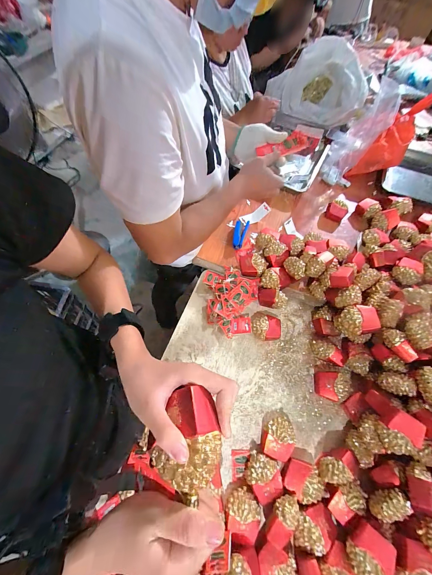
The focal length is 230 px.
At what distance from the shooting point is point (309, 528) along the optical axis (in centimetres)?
46.0

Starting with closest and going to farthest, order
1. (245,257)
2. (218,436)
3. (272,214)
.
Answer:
1. (218,436)
2. (245,257)
3. (272,214)

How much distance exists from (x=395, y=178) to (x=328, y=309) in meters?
0.810

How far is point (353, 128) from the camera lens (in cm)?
87.8

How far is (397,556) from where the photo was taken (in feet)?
1.392

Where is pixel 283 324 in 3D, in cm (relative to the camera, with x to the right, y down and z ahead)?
(19.9, 10.9, 67.8)

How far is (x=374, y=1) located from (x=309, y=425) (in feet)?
9.289

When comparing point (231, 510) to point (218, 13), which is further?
point (231, 510)

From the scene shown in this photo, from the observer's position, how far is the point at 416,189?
0.992 metres

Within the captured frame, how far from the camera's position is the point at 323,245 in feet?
2.472

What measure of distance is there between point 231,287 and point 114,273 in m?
0.395

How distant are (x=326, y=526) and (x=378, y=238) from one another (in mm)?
791

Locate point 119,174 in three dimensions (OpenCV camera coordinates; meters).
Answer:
(-0.136, -0.160, 0.325)

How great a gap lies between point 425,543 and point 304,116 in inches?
57.56

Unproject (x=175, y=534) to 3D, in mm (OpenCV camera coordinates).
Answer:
(-32, 196, 183)

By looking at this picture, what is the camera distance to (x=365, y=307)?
571 mm

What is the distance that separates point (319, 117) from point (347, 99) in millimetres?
129

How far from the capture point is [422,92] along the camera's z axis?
1259mm

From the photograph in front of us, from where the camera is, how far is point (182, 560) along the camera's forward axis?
17.8 cm

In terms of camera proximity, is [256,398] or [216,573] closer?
[216,573]

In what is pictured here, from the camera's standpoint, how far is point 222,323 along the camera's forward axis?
658mm

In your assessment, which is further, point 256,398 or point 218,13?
point 256,398

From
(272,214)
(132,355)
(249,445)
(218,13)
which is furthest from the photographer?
(272,214)
